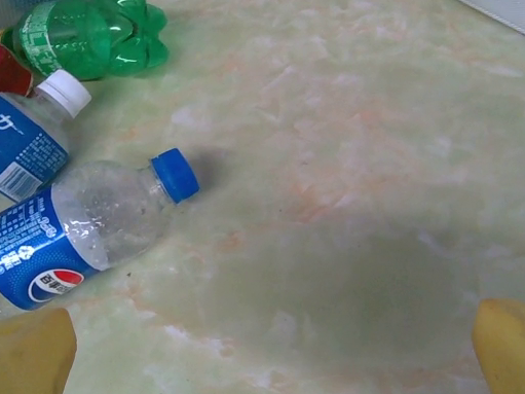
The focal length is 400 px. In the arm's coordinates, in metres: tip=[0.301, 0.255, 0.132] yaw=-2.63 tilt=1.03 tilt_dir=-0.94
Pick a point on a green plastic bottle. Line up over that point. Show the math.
Green plastic bottle: pixel (105, 35)
Spot straight below the gripper: (325, 378)
Error right in the picture ≈ -0.128 m
Error up in the picture ≈ 0.214 m
Picture right, in the arm's axes = (cos(yaw), sin(yaw)) = (cos(-2.63), sin(-2.63)) = (-0.872, -0.490)
Picture up, in the arm's axes = (-sin(yaw), cos(yaw)) = (0.490, -0.872)
Move = error right · picture right + error up · picture up = -0.128 · (-0.872, -0.490) + 0.214 · (0.490, -0.872) = (0.216, -0.124) m
New position = tip + move = (0.301, 0.255) + (0.216, -0.124) = (0.517, 0.131) m
Distance to move = √(0.216² + (-0.124)²) = 0.249 m
Lined up before moving (within 0.02 m)? 0.249 ≥ 0.02, so no
